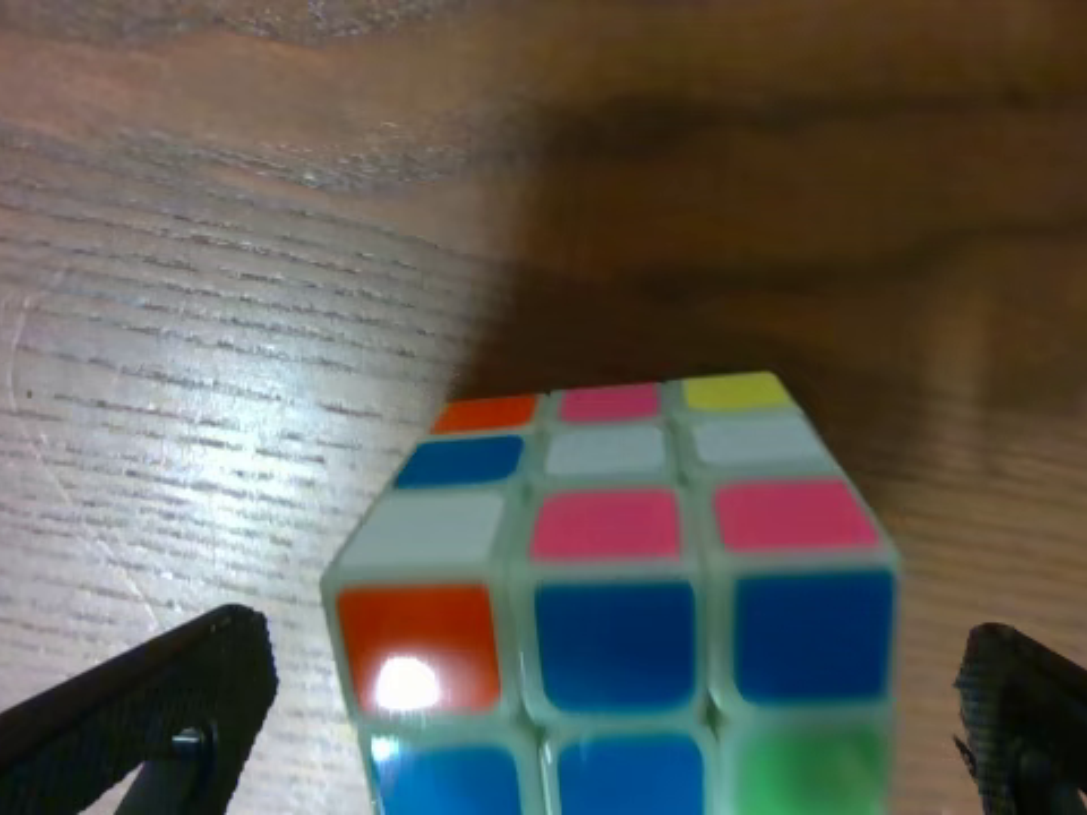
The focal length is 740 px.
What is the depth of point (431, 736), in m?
0.073
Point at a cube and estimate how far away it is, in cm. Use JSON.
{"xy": [628, 770], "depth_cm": 7.4}
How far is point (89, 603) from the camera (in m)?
0.133
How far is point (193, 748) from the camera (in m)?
0.082
